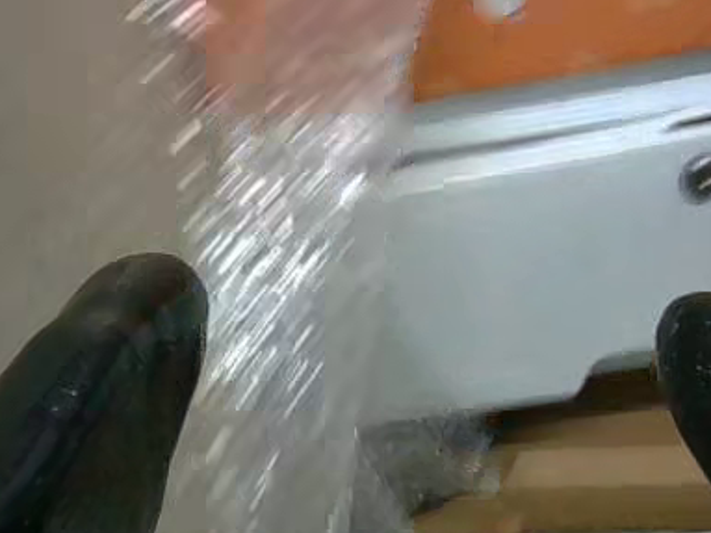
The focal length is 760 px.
Question: does the spot at pixel (684, 112) sit closer to the lens than the spot at pixel (67, 467) does
1: Yes 2: No
Answer: 2

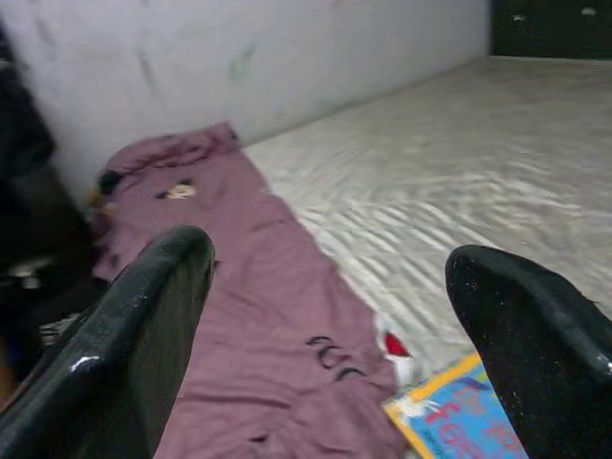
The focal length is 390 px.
Question: does the spot at pixel (330, 335) sit closer to the lens than the spot at pixel (152, 225) does
1: No 2: Yes
Answer: 2

